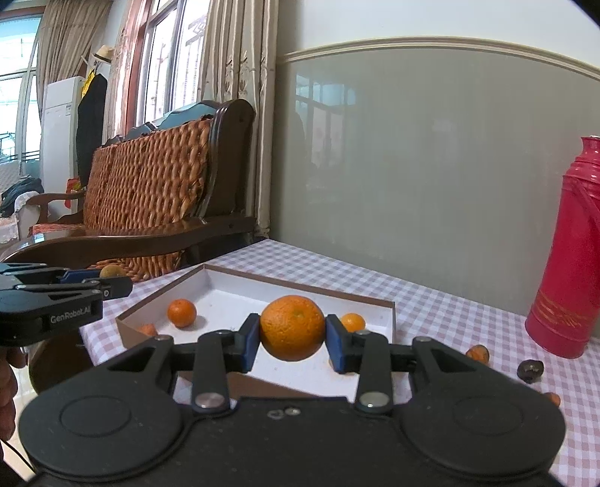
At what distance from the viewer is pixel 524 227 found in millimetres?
412

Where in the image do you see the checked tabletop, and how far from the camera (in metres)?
(450, 315), 0.433 metres

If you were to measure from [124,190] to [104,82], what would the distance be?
1.406m

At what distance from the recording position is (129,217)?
0.936m

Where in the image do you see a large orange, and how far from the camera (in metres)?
[293,327], 0.124 metres

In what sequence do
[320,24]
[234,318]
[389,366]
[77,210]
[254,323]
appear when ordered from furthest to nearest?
[77,210]
[320,24]
[234,318]
[254,323]
[389,366]

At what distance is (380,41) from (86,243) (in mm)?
760

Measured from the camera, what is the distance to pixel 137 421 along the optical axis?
1.70 inches

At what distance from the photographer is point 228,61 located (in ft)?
2.265

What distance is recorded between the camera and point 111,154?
1254 millimetres

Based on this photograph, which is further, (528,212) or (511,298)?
(511,298)

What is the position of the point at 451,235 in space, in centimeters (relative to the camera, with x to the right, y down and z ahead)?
(32.9, -4.1, 52.1)

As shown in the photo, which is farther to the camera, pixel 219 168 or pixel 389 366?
pixel 219 168

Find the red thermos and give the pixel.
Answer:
[570,262]

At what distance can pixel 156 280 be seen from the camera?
1.639 feet

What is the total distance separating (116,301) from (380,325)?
0.433 m

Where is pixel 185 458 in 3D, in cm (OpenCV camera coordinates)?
(-2.0, 3.7, 3.8)

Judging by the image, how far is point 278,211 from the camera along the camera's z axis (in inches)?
31.92

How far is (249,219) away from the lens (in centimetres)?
76.2

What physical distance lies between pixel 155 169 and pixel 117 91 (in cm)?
122.1

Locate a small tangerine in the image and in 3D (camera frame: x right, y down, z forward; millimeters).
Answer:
(181,313), at (-153, 80, 351)
